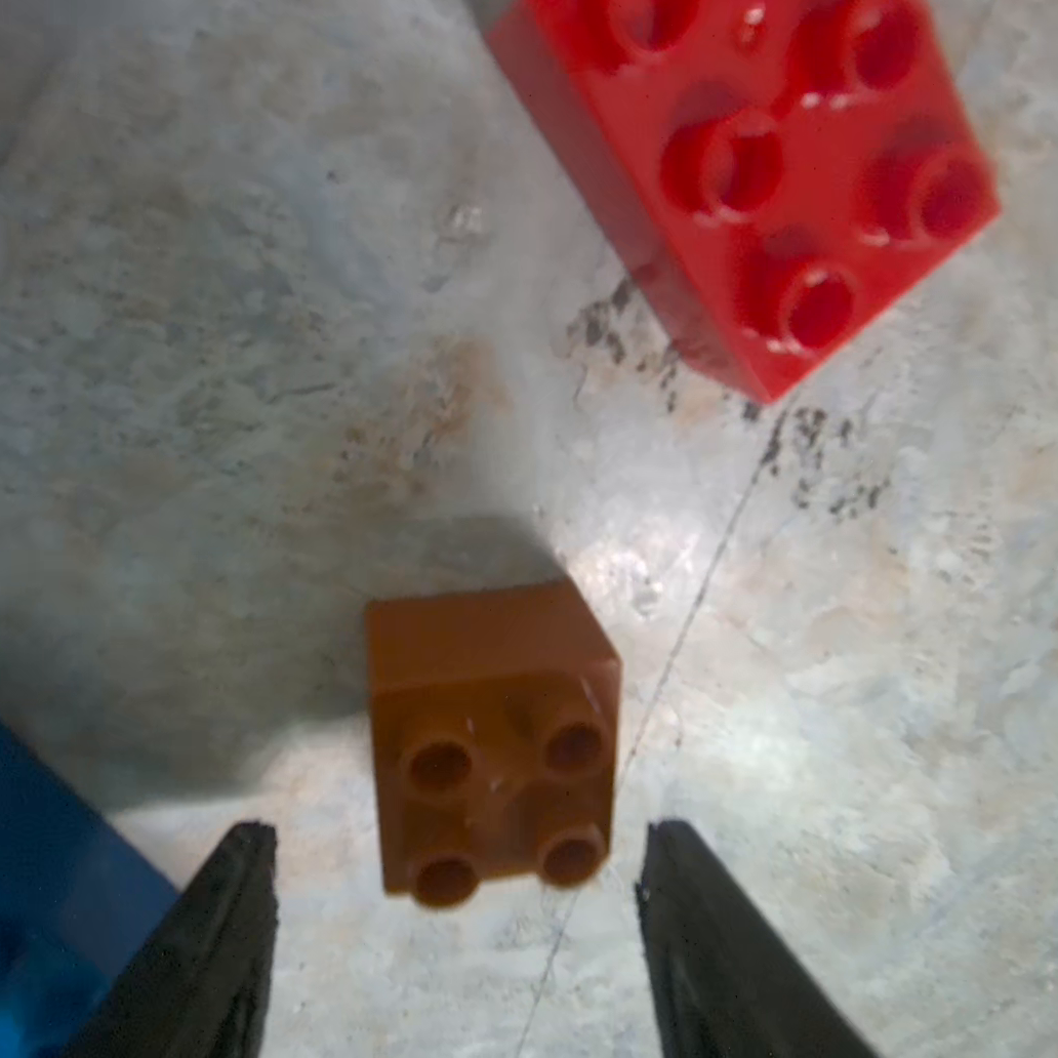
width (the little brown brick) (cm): 3.0
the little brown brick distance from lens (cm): 8.6
